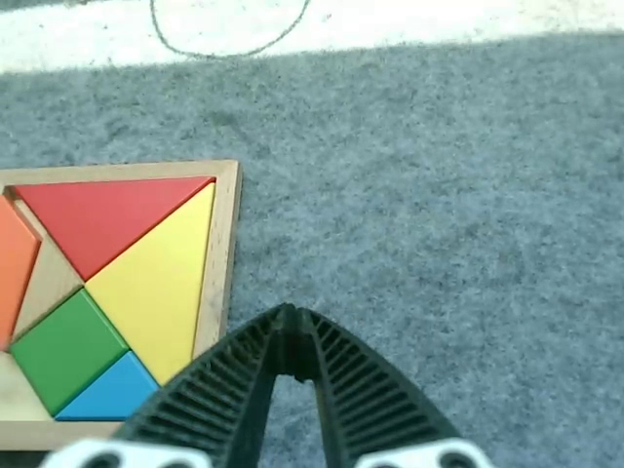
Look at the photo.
Query: At what distance from the camera does the surface at (255,283) appear, in inches? Just the number.
Result: 7
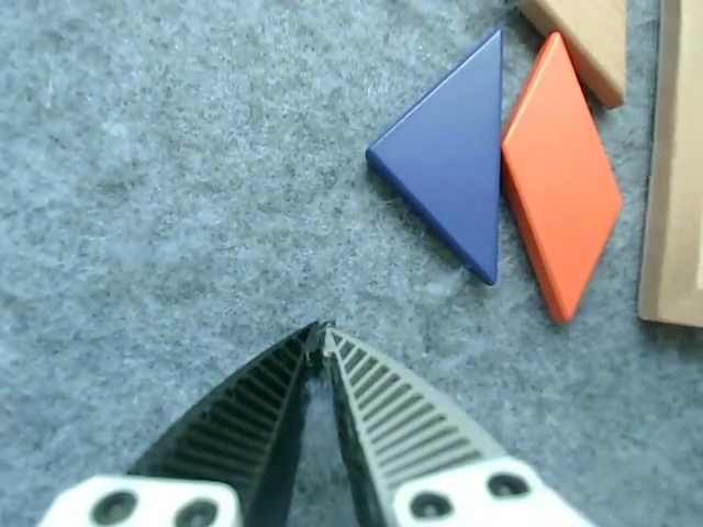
Query: At what distance from the camera does the surface at (684,209) appear, in inches? Just the number.
Result: 5
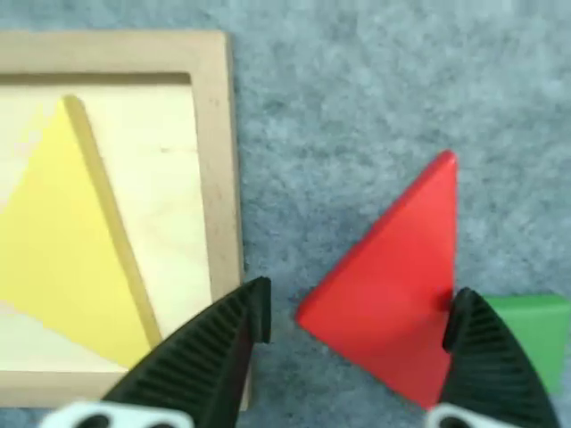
Query: At what distance from the camera does the surface at (352,160) appear, in inches? Just the number.
Result: 5
